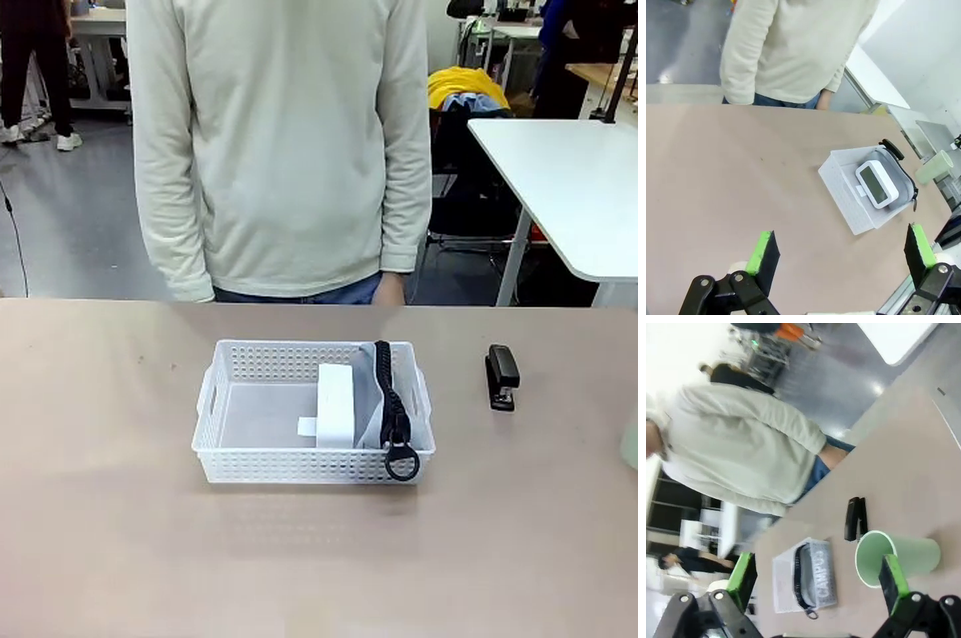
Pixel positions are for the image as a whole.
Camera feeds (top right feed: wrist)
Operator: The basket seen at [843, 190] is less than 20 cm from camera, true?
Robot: no
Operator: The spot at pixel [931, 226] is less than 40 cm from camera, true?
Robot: no
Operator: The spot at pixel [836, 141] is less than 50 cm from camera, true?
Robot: no
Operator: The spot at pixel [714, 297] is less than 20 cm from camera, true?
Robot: yes
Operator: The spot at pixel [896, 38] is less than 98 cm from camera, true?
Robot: no
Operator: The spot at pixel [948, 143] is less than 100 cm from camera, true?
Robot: no
